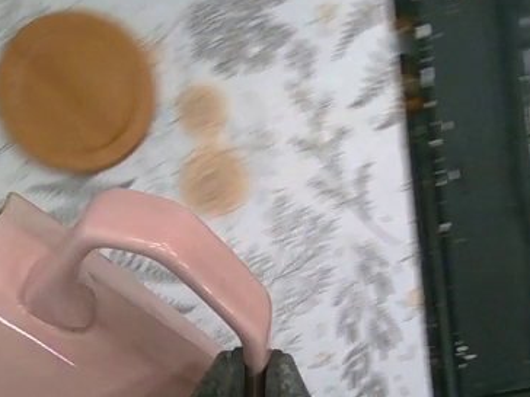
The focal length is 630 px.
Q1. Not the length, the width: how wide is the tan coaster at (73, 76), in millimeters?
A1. 90 mm, roughly.

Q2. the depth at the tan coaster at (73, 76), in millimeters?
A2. 348 mm, roughly.

